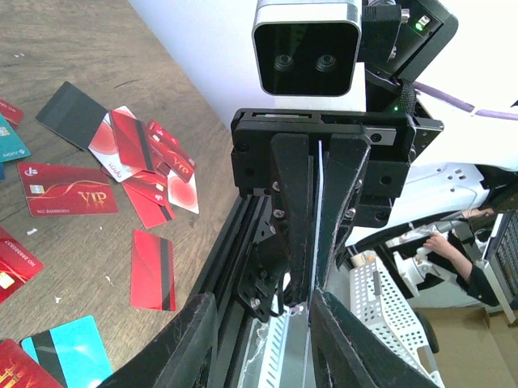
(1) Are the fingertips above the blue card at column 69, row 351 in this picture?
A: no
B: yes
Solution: B
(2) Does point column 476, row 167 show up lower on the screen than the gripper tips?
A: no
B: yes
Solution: A
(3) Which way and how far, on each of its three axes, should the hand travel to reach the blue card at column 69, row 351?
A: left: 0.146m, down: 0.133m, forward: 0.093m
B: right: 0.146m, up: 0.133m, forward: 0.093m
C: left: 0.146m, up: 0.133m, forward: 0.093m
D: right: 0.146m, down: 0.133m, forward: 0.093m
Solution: A
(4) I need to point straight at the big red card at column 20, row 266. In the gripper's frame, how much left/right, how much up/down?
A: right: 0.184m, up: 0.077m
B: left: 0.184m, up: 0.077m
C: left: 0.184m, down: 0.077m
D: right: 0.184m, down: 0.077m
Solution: C
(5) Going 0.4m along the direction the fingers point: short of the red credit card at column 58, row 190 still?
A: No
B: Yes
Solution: A
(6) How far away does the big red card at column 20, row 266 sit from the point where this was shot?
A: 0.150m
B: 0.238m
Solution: B
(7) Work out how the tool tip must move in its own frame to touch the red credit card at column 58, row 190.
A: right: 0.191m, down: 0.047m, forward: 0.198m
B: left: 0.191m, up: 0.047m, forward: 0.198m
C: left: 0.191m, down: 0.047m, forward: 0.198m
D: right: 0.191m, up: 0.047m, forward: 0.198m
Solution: C
